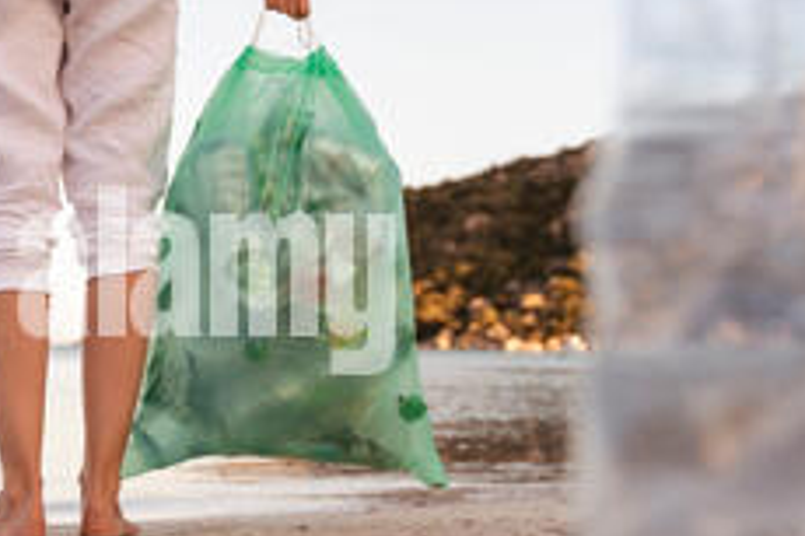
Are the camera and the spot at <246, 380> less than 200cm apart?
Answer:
No.
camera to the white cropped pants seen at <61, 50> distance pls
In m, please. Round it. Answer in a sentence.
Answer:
The camera sees the white cropped pants seen at <61, 50> at a depth of 2.99m.
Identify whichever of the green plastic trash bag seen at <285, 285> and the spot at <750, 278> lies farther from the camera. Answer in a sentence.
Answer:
Seen from the camera, of the green plastic trash bag seen at <285, 285> and the spot at <750, 278> the further one is the green plastic trash bag seen at <285, 285>.
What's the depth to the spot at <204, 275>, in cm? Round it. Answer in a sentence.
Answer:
Looking through the camera, the spot at <204, 275> is about 335cm away.
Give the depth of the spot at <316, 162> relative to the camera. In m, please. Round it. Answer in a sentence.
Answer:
The range from the camera to the spot at <316, 162> is 3.33m.
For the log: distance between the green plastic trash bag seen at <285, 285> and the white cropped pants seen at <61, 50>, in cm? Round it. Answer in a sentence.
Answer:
The 3D distance between the green plastic trash bag seen at <285, 285> and the white cropped pants seen at <61, 50> comes to 56cm.
